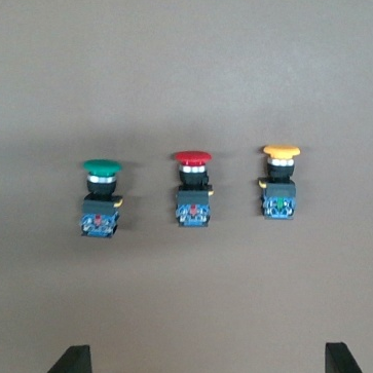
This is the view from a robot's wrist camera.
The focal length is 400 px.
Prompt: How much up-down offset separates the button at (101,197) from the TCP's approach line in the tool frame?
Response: Shift 3.9 cm up to line up.

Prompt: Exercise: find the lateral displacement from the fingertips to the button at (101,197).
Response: Probably 12.6 cm to the left.

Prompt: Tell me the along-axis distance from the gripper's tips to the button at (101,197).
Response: About 25.7 cm, forward only.

